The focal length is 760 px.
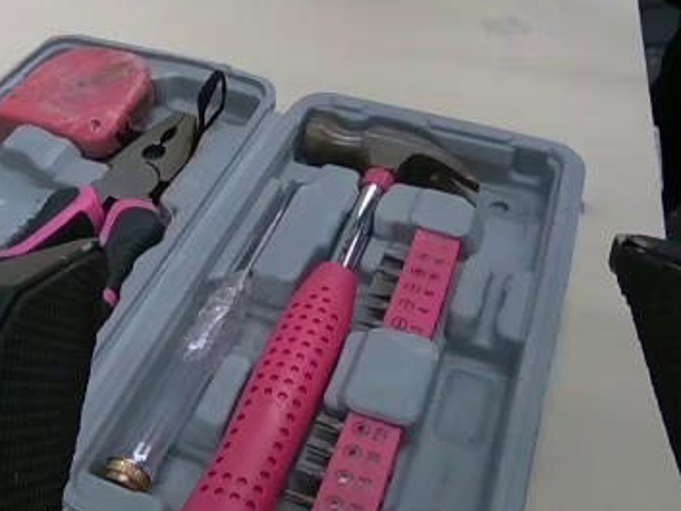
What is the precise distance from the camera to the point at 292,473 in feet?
0.700

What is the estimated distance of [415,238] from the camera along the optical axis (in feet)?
0.882

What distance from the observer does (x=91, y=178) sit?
11.36 inches

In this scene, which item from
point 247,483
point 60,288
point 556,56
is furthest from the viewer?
point 556,56

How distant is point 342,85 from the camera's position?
36.3 cm

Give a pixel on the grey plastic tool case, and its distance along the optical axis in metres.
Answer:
(510, 371), 0.237 metres

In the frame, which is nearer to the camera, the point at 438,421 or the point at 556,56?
the point at 438,421

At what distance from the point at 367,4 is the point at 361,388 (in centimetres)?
26.0

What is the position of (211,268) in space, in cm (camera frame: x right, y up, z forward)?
(-4.4, -0.4, 25.8)

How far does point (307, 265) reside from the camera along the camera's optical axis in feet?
0.859

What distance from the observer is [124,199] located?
0.896 ft

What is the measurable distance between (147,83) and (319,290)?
13.8cm

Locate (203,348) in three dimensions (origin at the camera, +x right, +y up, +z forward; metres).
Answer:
(-0.043, -0.028, 0.235)

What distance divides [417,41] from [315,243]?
6.65 inches

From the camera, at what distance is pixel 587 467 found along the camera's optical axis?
22.6 centimetres

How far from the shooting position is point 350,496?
0.202 metres

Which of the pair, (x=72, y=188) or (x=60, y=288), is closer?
(x=60, y=288)
